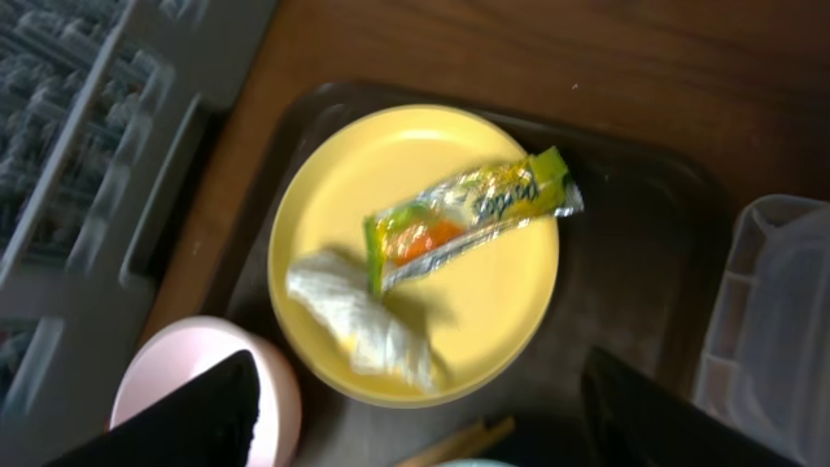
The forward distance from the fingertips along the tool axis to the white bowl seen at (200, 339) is 0.14 m.
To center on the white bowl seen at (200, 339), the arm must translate left.
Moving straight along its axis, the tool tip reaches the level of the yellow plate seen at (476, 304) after 0.14 m.
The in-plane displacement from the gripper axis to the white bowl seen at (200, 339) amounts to 0.13 m to the left and 0.10 m down.
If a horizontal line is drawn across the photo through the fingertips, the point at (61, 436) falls below it.
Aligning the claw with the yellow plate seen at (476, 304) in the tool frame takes 0.04 m to the right and 0.08 m down.
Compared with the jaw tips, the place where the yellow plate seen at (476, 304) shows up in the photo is higher.
